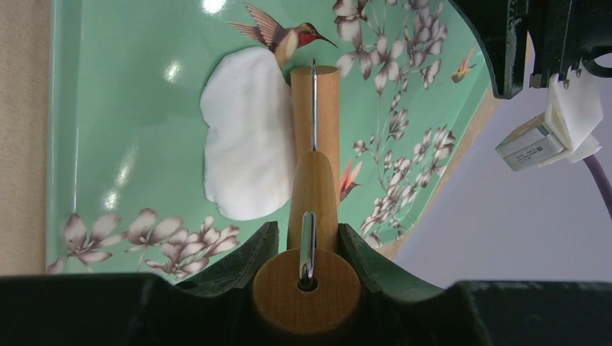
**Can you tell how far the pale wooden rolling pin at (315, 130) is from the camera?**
20.0 cm

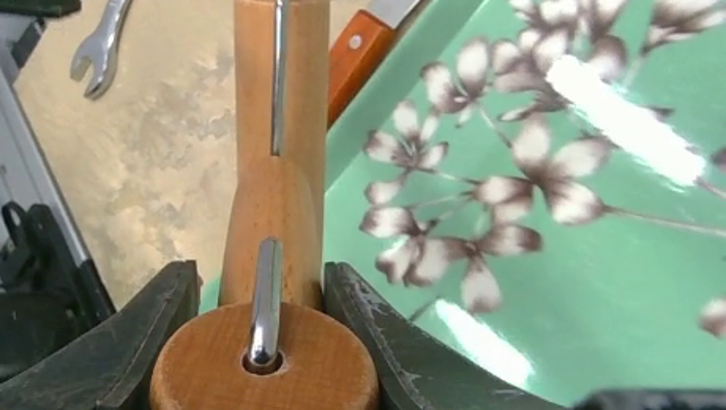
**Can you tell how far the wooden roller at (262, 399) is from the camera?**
8.5 cm

